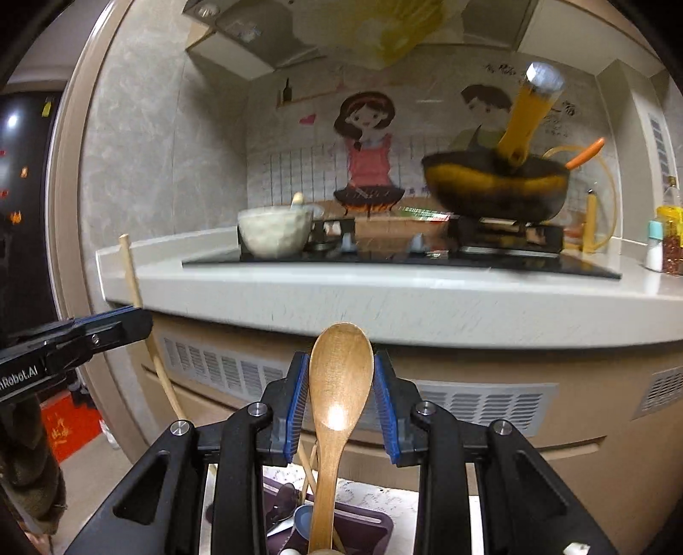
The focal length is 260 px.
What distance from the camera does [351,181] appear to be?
0.77m

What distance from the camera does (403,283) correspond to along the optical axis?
20.4cm

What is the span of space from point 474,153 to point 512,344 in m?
0.28

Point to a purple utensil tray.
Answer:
[363, 527]

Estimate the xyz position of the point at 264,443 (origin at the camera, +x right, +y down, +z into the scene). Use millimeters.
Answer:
(-23, 48, 69)

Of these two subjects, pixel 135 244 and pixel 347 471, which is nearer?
pixel 347 471

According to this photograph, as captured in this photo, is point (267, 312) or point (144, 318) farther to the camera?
point (267, 312)

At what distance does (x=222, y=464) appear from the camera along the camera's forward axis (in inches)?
2.17

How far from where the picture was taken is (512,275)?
192 mm

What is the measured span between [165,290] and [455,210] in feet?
1.53

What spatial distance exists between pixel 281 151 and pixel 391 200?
1.382 feet

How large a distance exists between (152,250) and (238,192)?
0.42 metres

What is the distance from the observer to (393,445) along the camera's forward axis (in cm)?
6.9

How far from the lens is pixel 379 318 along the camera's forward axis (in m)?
0.22

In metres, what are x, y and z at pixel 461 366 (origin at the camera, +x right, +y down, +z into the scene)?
(0.119, 0.075, 0.230)

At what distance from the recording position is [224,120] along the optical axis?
2.315 ft

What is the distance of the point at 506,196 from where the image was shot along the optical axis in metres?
0.31

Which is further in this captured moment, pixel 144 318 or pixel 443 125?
pixel 443 125
